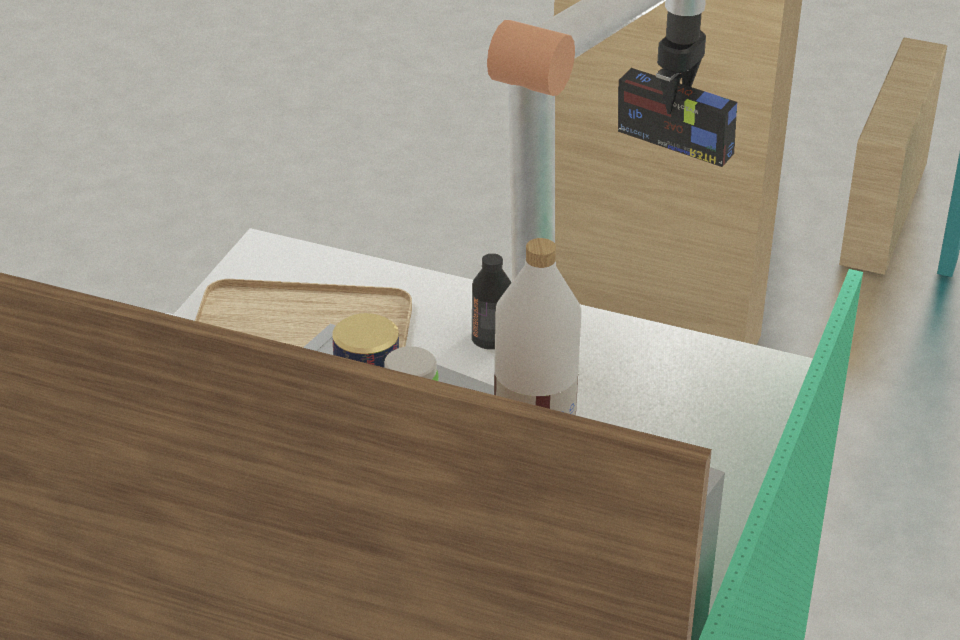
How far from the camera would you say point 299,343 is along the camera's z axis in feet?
9.14

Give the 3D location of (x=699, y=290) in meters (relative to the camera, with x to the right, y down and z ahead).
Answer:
(0.455, -0.061, 3.964)

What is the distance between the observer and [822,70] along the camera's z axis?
5188 mm

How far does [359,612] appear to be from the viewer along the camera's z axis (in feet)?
6.66

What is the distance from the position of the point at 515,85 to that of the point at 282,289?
2.499 ft

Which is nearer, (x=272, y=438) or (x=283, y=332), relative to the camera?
(x=272, y=438)

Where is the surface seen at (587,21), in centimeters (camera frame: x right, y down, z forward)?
(13.1, -36.3, 232.6)

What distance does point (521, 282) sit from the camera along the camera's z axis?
1.92 m

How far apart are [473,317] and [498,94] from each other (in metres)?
2.36

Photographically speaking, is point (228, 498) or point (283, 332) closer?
point (228, 498)

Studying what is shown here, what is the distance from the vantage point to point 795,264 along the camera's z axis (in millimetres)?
4431

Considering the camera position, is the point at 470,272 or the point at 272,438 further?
the point at 470,272

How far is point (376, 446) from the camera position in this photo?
188.4 cm

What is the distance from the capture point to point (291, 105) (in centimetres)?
499.6

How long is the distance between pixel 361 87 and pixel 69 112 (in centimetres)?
76.3

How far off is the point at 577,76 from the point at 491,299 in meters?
1.16

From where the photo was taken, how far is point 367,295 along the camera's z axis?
113.57 inches
